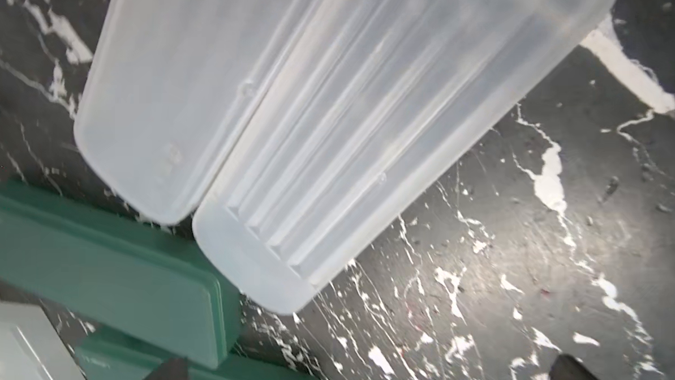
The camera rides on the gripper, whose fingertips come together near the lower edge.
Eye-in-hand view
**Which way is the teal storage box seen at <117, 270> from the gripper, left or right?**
Left.

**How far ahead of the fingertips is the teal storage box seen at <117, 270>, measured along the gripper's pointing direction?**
0.110 metres.

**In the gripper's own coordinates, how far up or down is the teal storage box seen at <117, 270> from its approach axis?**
Down: 0.068 metres.

